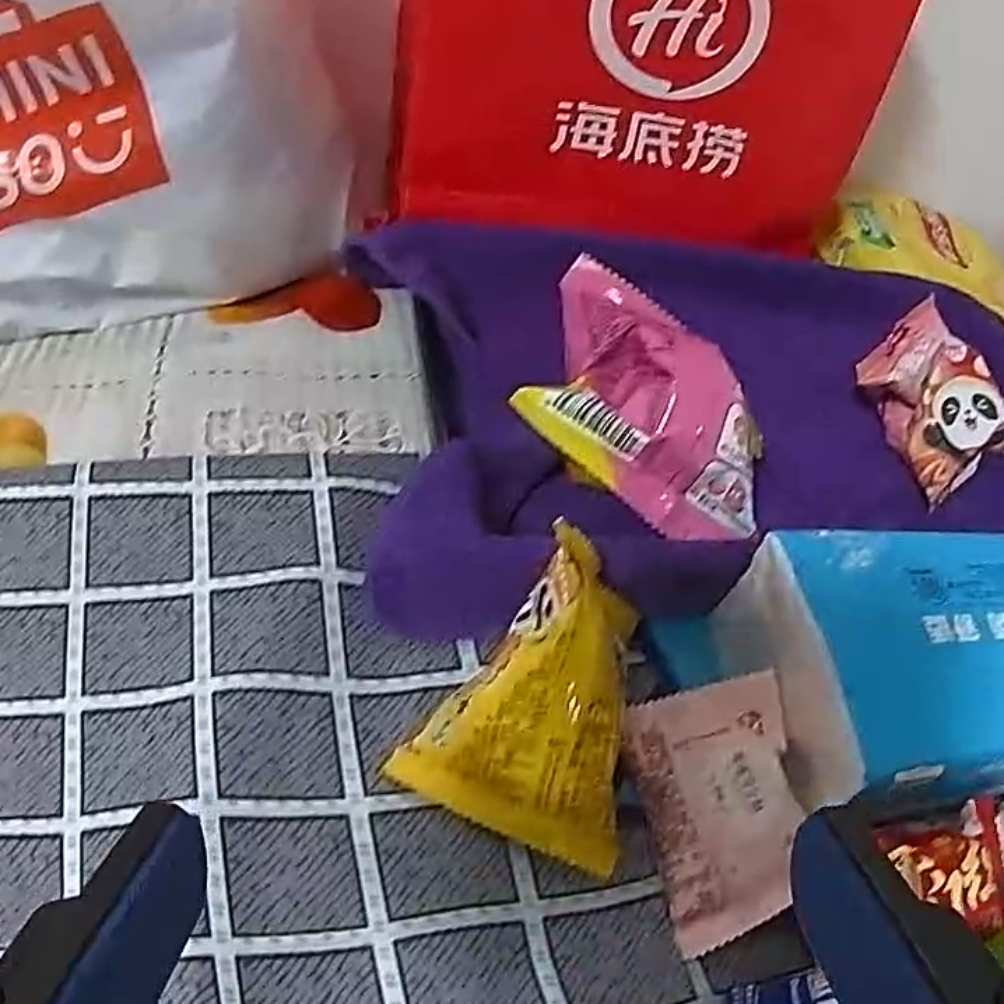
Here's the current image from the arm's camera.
- If a flash went off at the camera, which object would its light reach first, the yellow snack packet near 516,753 or the panda packet near 944,413?
- The yellow snack packet
- Would shifting the yellow snack packet near 516,753 to the left, in the camera's view, reduce its clearance from the panda packet near 944,413?
- No
- Starting at the yellow snack packet near 516,753 in the picture, which direction, left or right, leads horizontally to the pink packet near 704,753?
- Right
- If you moved straight from the lens to each object at the same pace, which trip, to the yellow snack packet near 516,753 or the panda packet near 944,413, would be quicker?
- The yellow snack packet
- Which side of the image centre has room free of the white Miniso bag near 4,14, left or right?
- Right
- Suppose the frame were flipped horizontally; would the pink packet near 704,753 then be rightward of the panda packet near 944,413?
- Yes
